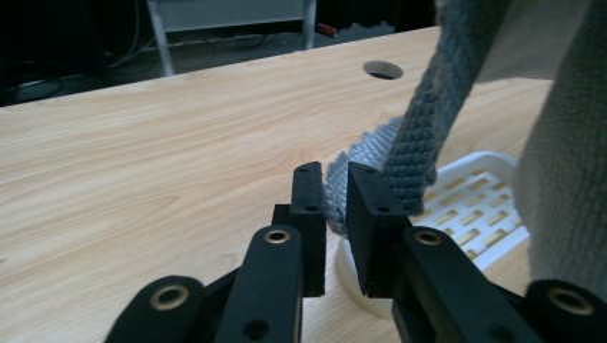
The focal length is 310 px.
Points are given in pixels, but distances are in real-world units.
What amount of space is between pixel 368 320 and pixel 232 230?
9.8 cm

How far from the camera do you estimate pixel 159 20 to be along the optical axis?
1.268m

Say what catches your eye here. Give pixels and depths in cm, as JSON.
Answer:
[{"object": "white slotted basket", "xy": [478, 207], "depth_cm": 21.5}]

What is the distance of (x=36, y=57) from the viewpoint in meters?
1.326

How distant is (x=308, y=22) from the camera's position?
62.10 inches

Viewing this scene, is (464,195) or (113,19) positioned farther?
(113,19)

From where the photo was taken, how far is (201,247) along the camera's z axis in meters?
0.192

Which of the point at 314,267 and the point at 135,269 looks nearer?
the point at 314,267

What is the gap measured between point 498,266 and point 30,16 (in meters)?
1.665

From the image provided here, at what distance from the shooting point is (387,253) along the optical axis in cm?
7.8

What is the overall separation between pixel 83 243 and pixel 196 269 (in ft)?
0.240

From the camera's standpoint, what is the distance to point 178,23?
1345mm

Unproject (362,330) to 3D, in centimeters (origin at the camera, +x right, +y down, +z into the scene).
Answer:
(3.1, 8.4, 16.4)

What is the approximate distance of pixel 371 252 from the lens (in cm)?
7.9

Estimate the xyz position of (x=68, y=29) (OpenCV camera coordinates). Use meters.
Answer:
(-0.878, -0.532, 1.147)

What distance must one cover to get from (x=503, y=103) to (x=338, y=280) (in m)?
0.295

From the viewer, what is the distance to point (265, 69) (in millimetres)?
363

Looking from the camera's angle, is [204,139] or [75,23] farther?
[75,23]
